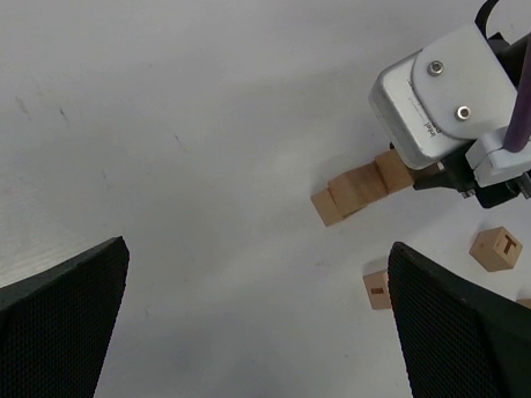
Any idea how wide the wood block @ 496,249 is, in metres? 0.042 m
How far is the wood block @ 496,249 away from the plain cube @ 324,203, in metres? 0.177 m
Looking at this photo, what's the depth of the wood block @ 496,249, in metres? 0.421 m
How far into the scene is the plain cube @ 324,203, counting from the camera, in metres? 0.379 m
